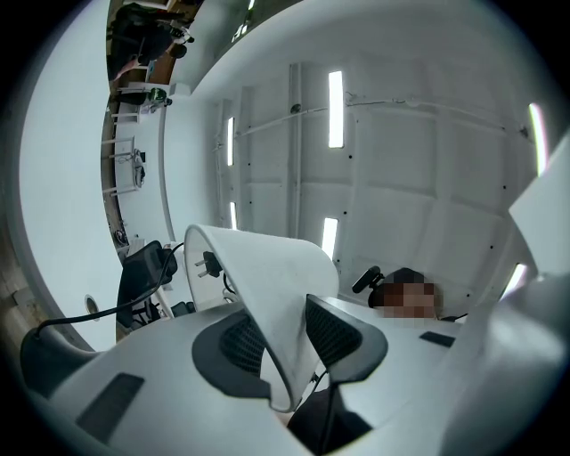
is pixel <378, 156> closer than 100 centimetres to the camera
No
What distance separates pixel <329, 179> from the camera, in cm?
248.2 centimetres
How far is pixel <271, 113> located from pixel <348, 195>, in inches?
106.1 inches
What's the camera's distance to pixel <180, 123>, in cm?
265.2 centimetres
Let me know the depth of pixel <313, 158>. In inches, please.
100.3 inches
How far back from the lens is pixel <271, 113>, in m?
2.670 metres
